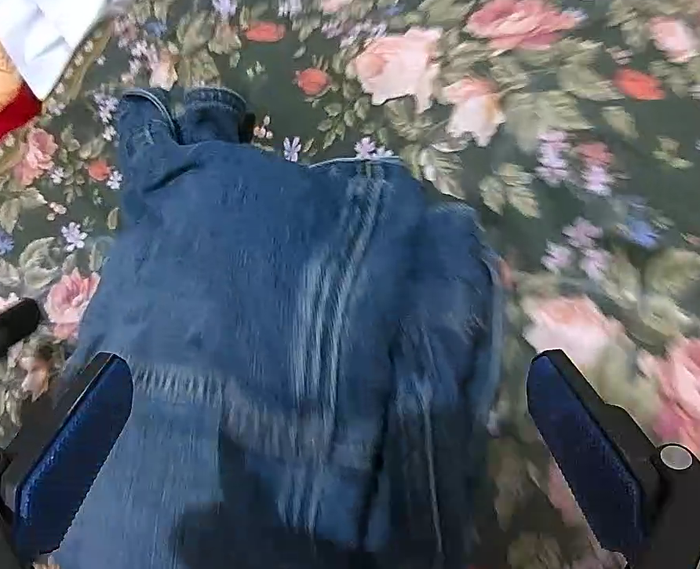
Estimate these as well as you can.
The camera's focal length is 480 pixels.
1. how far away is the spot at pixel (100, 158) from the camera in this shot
35.8 cm
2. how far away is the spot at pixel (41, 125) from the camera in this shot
36.8 cm
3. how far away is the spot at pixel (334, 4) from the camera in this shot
33.2 cm
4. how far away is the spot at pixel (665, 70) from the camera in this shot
21.4 cm
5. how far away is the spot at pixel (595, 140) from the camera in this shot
20.1 cm
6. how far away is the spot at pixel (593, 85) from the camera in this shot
20.6 cm
